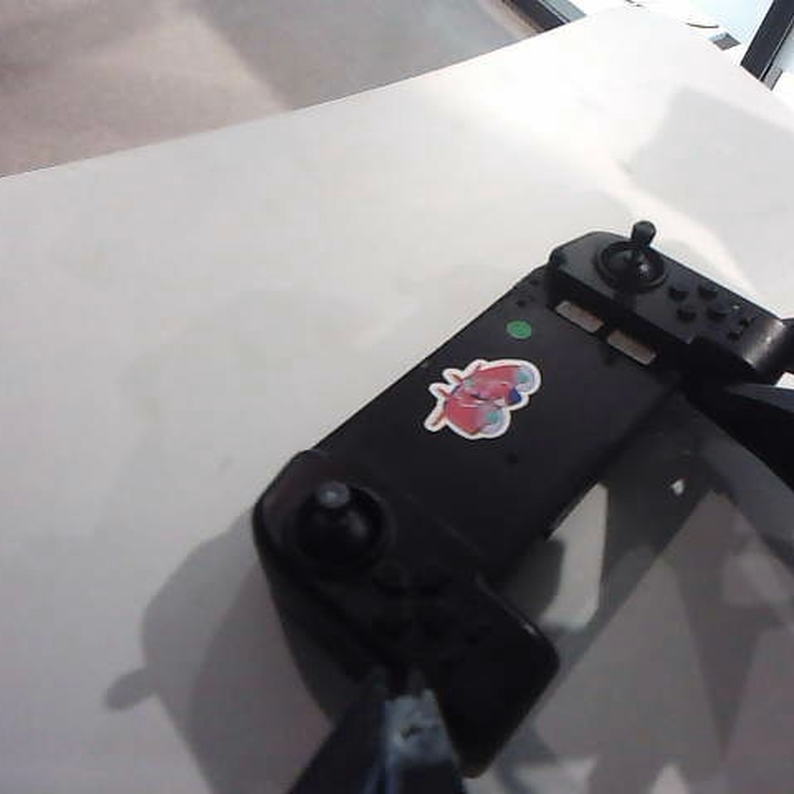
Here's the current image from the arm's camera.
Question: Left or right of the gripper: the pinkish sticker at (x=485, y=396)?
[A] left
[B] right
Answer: B

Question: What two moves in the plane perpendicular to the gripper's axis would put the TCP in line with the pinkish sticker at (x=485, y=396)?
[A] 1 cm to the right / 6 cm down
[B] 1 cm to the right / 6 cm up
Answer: A

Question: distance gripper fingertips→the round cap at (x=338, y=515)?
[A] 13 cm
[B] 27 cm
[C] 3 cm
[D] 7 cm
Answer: A

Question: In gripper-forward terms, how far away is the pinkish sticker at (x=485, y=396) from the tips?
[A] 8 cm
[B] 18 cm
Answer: B

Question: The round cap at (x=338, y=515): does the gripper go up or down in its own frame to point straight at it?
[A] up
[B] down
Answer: B

